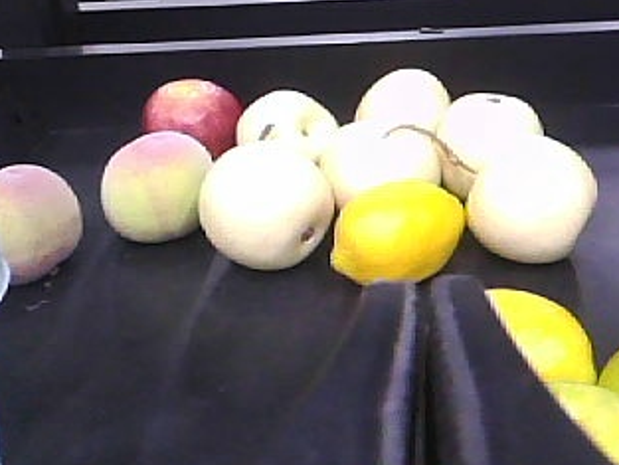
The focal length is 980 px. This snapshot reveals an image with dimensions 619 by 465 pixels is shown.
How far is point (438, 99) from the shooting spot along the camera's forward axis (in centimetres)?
73.8

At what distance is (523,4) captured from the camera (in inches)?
35.57

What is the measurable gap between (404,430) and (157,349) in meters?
0.528

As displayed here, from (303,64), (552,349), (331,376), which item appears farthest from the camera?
(303,64)

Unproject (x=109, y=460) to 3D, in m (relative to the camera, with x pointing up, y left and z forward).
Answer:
(-0.113, 0.099, 0.530)

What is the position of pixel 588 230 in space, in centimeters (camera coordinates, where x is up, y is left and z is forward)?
(0.0, -19.1, 66.4)

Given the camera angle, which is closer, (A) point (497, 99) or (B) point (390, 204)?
(B) point (390, 204)

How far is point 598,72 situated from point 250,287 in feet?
1.244

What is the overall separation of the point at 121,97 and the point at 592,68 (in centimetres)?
41.3

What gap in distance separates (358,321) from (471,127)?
1.934 feet

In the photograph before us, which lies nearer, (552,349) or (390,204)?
(552,349)

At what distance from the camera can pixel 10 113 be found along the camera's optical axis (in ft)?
2.866

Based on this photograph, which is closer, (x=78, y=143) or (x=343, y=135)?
(x=343, y=135)

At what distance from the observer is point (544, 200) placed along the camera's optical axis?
59.5 cm

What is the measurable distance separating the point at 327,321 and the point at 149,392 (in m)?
0.110

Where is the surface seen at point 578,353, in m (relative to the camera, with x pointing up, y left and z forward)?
(-0.060, -0.131, 0.482)

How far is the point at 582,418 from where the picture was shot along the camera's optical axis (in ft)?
1.357

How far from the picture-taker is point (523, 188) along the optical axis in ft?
1.968

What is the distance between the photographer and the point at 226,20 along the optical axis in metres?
0.934

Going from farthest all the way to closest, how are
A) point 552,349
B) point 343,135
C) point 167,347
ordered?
point 343,135, point 167,347, point 552,349

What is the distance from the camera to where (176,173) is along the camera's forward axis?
0.684 m

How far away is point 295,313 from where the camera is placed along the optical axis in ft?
2.036

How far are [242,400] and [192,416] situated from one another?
0.027 metres
